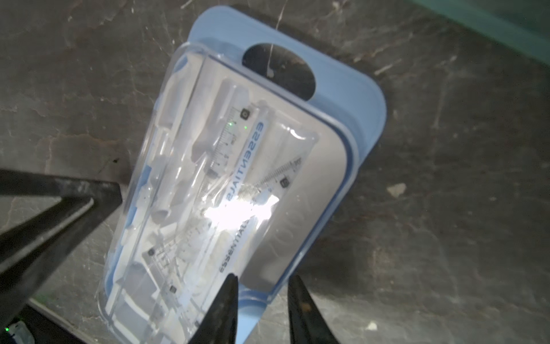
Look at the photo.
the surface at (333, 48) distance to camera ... 9.2 centimeters
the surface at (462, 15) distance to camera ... 7.7 centimeters
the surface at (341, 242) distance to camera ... 10.4 centimeters
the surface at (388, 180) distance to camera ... 9.4 centimeters
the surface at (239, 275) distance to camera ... 10.4 centimeters
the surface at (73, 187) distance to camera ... 10.0 centimeters
